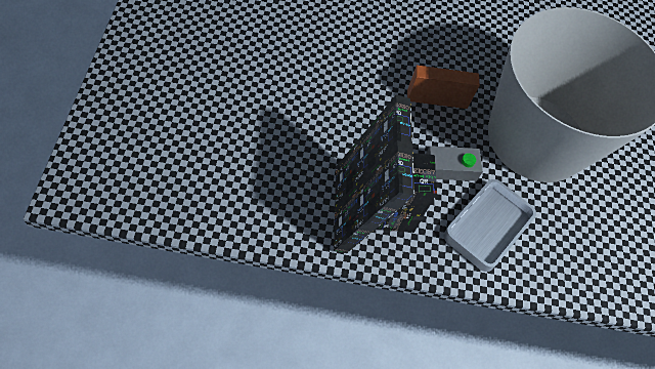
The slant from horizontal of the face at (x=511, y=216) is 0 degrees.
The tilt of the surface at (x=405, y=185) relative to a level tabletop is 16 degrees.
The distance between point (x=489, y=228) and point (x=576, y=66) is 32.4 cm.
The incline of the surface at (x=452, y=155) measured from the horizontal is 0 degrees.
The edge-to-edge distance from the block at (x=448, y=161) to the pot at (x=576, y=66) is 3.5 cm.
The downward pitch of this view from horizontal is 61 degrees.
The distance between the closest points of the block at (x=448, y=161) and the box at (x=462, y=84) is 10.2 cm.
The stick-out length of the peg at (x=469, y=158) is 0.9 cm.
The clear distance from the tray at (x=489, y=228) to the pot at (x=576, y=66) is 4.3 cm.
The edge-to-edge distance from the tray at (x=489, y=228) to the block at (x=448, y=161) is 1.6 cm.
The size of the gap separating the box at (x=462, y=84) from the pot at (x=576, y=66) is 3.0 cm.
